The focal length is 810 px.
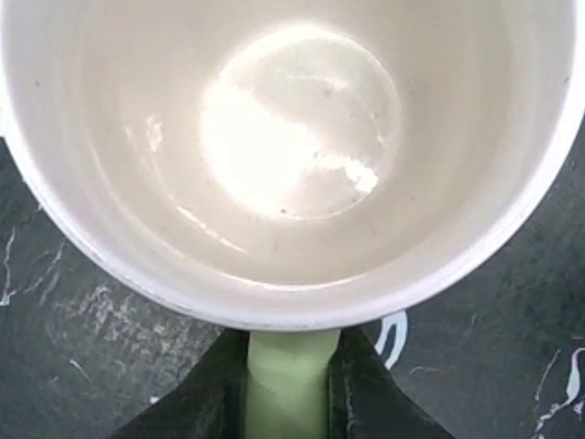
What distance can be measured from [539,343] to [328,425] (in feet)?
0.390

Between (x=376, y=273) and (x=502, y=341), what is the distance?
0.119 meters

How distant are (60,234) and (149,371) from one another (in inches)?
1.74

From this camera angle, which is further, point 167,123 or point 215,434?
point 167,123

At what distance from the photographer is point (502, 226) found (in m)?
0.098

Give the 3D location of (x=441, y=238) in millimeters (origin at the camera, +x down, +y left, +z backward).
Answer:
(3, -21, -112)

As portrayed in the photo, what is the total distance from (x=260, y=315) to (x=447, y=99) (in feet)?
0.196

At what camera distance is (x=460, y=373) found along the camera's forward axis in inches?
8.66

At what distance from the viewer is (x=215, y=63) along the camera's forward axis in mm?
153

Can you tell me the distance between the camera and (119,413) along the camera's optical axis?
222mm

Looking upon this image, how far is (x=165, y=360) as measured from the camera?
0.221 m

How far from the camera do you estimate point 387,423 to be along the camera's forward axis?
0.310 ft

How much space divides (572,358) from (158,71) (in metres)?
0.144

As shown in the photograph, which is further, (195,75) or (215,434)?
(195,75)

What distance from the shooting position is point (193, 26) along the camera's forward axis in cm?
14.4

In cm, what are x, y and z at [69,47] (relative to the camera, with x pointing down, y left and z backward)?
(-2.4, 3.1, -11.6)

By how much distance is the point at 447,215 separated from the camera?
12.0cm

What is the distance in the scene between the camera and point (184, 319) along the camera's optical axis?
220 mm

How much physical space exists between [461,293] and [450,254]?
0.398 feet

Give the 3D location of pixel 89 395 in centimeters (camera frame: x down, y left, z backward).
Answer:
(4.8, 5.5, -22.2)
